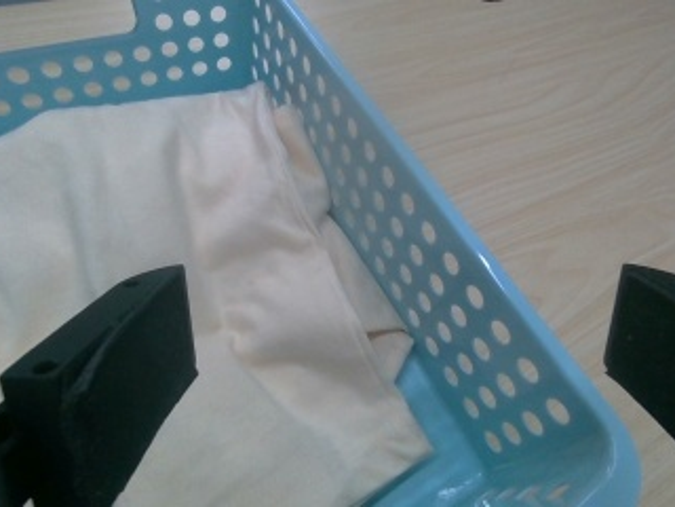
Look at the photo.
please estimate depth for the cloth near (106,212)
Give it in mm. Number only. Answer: 190
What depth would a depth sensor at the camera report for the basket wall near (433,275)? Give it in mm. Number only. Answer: 181
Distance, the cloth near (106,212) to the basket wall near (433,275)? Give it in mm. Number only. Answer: 136
